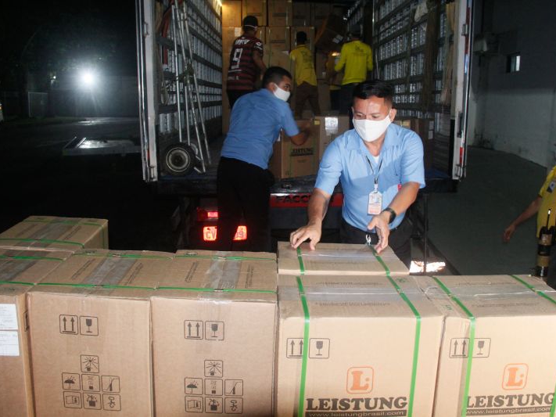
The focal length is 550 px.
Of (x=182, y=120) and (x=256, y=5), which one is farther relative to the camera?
(x=256, y=5)

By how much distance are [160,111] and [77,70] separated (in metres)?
45.6

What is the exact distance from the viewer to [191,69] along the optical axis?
5.41m

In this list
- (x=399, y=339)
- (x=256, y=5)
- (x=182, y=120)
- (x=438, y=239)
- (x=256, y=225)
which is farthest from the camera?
(x=256, y=5)

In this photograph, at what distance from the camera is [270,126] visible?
4513 millimetres

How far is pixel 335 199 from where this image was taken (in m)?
4.60

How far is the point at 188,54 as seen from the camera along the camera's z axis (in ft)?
20.1

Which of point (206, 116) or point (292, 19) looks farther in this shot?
point (292, 19)

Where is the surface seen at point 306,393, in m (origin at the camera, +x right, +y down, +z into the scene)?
(0.09, 0.57, 1.70)

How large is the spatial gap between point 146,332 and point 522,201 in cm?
824

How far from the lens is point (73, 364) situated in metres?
1.80

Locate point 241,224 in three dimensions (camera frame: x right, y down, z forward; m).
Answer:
(-0.32, 0.14, 4.75)

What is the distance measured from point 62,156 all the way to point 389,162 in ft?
51.0

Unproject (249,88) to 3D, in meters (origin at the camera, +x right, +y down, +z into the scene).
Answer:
(-0.35, -1.49, 6.83)

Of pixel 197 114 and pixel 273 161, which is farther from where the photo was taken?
pixel 197 114

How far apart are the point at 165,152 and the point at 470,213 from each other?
213 inches

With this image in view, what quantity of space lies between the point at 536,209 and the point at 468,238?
261cm

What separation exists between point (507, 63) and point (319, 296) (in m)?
13.1

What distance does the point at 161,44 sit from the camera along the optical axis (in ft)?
15.6

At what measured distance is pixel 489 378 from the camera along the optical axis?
5.70 feet

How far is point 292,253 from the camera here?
7.52 ft

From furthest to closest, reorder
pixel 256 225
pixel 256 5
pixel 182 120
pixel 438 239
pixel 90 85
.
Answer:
pixel 90 85
pixel 256 5
pixel 438 239
pixel 182 120
pixel 256 225

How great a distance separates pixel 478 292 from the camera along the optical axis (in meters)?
1.93
